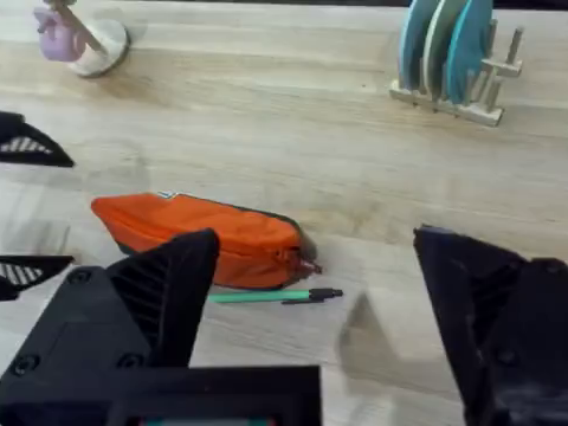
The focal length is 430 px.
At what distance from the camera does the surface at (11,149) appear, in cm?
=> approximately 42.1cm
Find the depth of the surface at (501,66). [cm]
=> approximately 46.9cm
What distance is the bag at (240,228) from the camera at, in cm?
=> approximately 41.9cm
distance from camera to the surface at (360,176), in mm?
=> approximately 487mm
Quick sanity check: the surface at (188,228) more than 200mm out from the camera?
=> yes
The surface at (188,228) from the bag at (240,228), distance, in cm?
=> approximately 5.0cm
